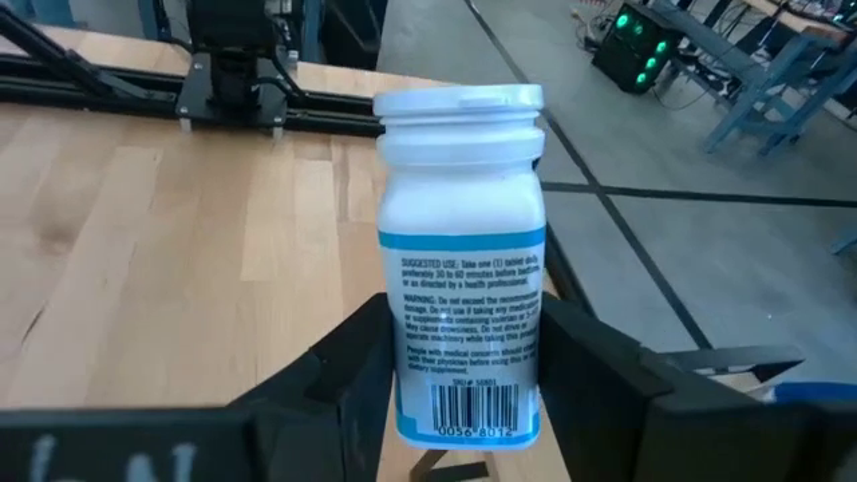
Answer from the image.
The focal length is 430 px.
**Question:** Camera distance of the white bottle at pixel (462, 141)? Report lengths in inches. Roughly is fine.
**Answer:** 3 in, roughly.

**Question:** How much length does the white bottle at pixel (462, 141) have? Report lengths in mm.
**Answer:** Approximately 75 mm.

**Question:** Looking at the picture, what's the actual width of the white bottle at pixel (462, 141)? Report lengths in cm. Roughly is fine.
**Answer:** It measures about 3 cm.

